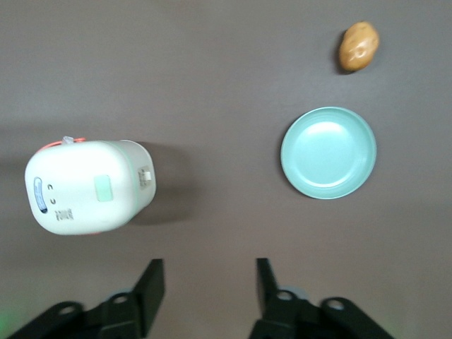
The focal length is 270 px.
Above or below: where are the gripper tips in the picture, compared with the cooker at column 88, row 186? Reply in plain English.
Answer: In the picture, the gripper tips are below the cooker at column 88, row 186.
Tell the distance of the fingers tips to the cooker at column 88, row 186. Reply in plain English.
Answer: approx 38 cm
